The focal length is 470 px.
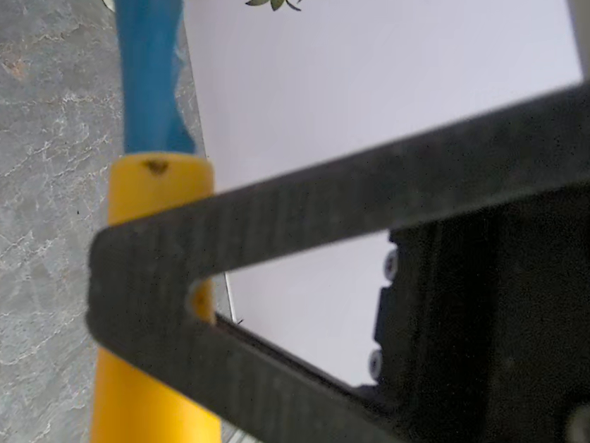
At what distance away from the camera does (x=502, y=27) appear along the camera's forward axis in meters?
0.591

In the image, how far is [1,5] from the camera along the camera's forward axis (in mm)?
314

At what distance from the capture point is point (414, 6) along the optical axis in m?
0.595

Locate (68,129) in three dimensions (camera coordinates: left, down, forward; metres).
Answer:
(0.183, -0.072, 0.364)

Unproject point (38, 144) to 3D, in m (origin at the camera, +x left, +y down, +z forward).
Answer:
(0.191, -0.057, 0.330)

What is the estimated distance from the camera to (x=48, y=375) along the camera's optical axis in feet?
0.996

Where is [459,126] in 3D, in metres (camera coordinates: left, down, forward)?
(-0.015, -0.009, 0.057)

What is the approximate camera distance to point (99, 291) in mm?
67

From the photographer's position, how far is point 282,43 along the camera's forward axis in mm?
612

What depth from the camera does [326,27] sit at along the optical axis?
605 mm

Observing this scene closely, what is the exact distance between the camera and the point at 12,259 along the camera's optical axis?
288 millimetres

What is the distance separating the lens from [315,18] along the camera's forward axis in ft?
1.987

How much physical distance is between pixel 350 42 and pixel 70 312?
1.410ft
